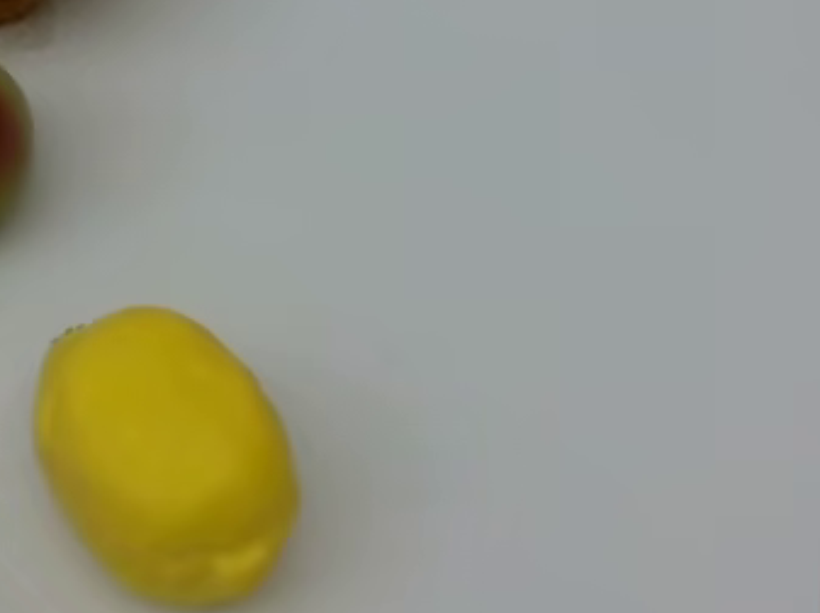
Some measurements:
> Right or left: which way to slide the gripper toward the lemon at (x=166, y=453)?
left
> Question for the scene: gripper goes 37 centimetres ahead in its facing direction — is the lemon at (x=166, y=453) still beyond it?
No
